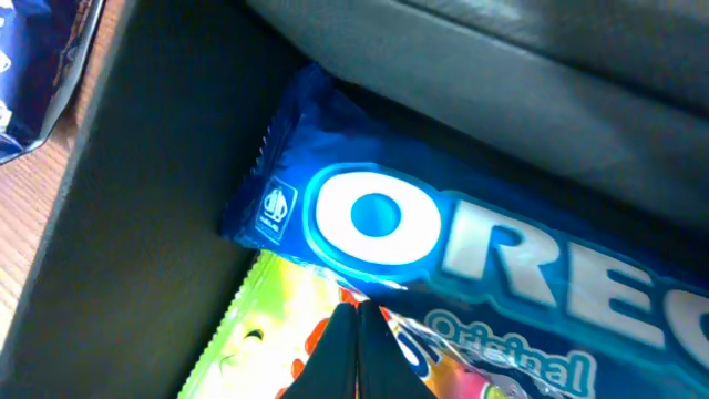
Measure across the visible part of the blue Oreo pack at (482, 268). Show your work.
Physical span ~ 5.3 cm
Endpoints: (433, 360), (525, 192)
Span in pixels = sqrt((525 - 433)**2 + (360 - 192)**2) = 192 px
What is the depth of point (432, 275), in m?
0.087
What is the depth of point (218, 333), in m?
0.133
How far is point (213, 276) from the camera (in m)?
0.116
